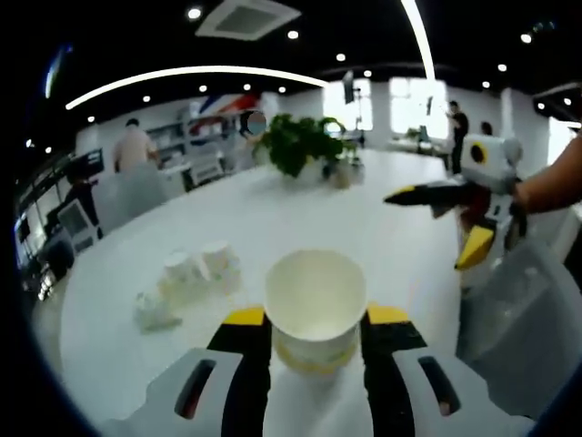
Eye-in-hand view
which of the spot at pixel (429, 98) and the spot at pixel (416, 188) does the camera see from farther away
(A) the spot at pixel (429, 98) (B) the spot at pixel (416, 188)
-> A
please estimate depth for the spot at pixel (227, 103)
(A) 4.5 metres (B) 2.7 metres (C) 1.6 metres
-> A
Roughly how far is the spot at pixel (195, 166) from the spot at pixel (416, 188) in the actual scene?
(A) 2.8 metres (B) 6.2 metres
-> A
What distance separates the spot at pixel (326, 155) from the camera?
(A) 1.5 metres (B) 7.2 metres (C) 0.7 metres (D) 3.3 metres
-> C
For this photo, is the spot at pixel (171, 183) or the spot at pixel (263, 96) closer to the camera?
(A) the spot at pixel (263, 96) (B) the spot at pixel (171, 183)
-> B
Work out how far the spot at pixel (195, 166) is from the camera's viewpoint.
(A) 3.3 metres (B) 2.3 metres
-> B
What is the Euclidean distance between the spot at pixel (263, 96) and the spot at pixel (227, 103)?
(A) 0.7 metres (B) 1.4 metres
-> B
